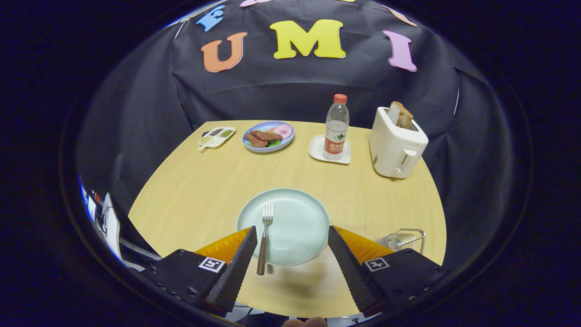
Give me the depth of the fork @ 264,238.
A) 10 in
B) 5 in
A
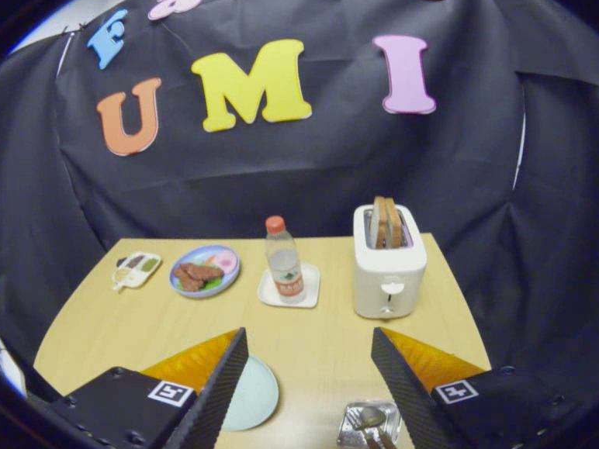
Give me the depth of the spot at pixel 181,219.
A) 50 in
B) 23 in
C) 34 in
C
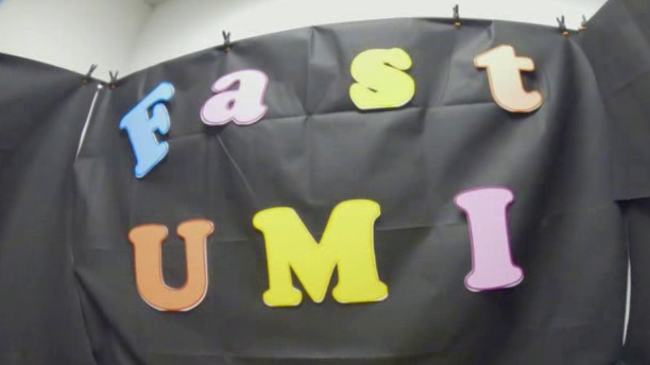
Give me the depth of the spot at pixel 598,220.
A) 97 in
B) 28 in
C) 52 in
B
